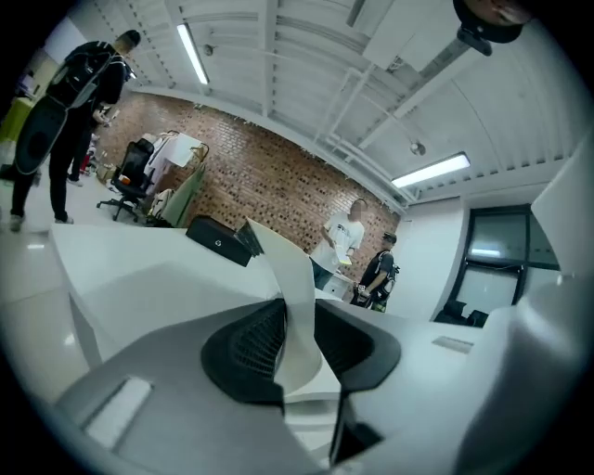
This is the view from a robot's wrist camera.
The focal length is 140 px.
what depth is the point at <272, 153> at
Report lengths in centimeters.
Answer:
213.8 cm
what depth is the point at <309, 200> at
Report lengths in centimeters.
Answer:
224.8 cm
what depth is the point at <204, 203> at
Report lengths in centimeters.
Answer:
199.5 cm
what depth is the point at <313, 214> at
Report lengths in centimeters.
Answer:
226.1 cm
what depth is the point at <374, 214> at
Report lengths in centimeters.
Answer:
245.9 cm
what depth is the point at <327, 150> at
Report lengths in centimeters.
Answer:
221.5 cm
